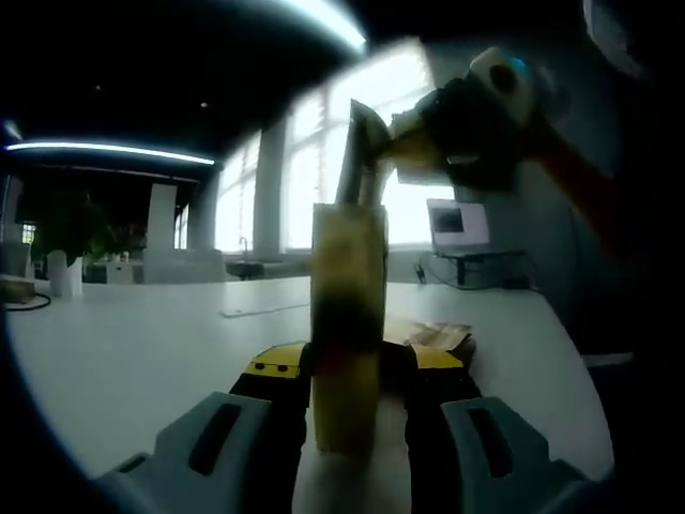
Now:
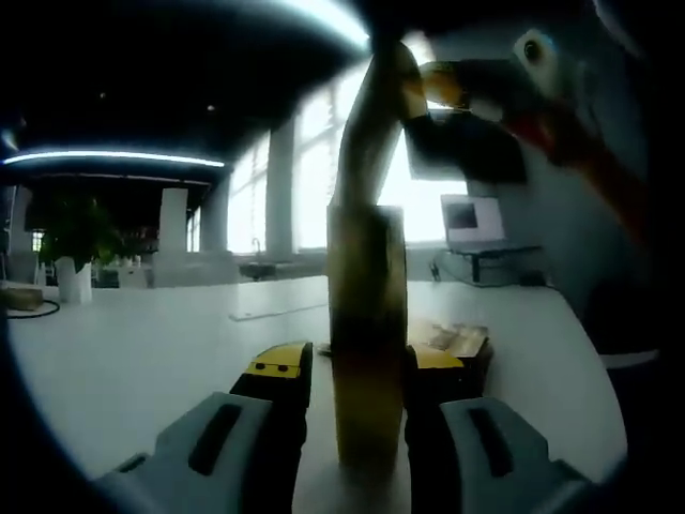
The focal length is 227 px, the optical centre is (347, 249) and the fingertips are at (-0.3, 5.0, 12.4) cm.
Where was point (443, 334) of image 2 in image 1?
[425, 331]
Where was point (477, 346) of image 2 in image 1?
[458, 341]
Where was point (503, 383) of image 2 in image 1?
[486, 378]
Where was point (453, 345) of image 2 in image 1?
[434, 341]
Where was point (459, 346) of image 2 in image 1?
[440, 342]
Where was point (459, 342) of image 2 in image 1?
[441, 338]
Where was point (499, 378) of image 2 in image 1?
[482, 373]
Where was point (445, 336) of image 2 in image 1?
[427, 333]
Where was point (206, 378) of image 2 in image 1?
[199, 372]
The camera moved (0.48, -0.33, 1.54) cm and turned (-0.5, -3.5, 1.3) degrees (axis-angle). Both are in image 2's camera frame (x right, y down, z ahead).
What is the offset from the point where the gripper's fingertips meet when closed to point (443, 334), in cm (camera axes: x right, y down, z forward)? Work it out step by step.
Same point in image 1: (425, 331)
Lens distortion: too large to triangulate
Estimated depth ≈ 24.1 cm
Right of the camera ≈ 11.5 cm
Down from the camera ≈ 10.3 cm
Offset = (right, down, depth) − fingertips = (11.5, 10.3, 24.1) − (-0.3, 5.0, 12.4) = (11.8, 5.3, 11.7) cm
Would the fingertips close on that exact spot? no
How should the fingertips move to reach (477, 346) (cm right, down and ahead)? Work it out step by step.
Same point in image 1: (458, 341)
Lens distortion: too large to triangulate
Estimated depth ≈ 19.1 cm
Right of the camera ≈ 13.5 cm
Down from the camera ≈ 10.1 cm
Offset = (right, down, depth) − fingertips = (13.5, 10.1, 19.1) − (-0.3, 5.0, 12.4) = (13.8, 5.1, 6.7) cm
Would the fingertips close on that exact spot? no
